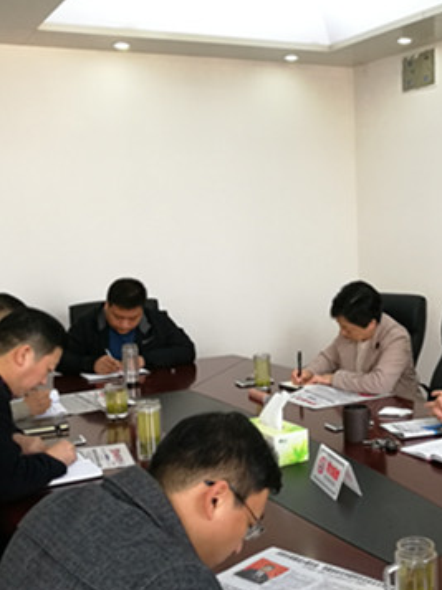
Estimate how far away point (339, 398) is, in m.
3.383
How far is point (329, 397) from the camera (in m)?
3.383
